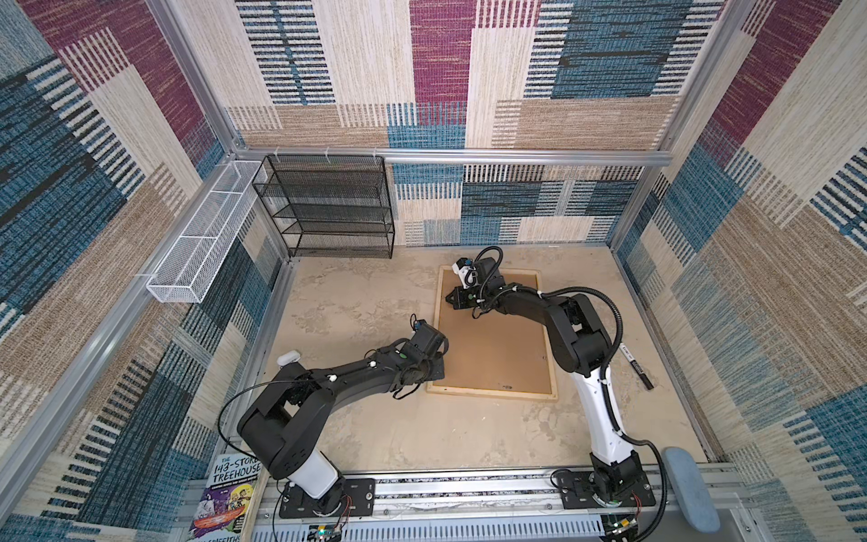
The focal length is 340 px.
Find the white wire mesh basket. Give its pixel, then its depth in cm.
(228, 204), 87.3 cm
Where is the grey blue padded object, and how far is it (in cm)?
(682, 471), 75.6 cm
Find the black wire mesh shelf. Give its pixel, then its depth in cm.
(321, 206), 112.4 cm
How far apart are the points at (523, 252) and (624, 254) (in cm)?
35.8
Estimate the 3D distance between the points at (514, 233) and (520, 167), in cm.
26.4
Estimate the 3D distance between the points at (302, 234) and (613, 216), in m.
1.07
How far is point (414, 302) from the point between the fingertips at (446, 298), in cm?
10.5
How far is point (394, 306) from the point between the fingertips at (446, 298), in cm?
16.4
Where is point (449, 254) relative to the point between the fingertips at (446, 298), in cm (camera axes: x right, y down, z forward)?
1.6, -14.8, 13.1
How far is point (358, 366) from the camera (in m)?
0.57
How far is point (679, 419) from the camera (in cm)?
86.6
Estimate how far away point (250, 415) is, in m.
0.47
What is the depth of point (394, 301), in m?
1.09
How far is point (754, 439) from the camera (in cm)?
73.4
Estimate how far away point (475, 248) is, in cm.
125.4
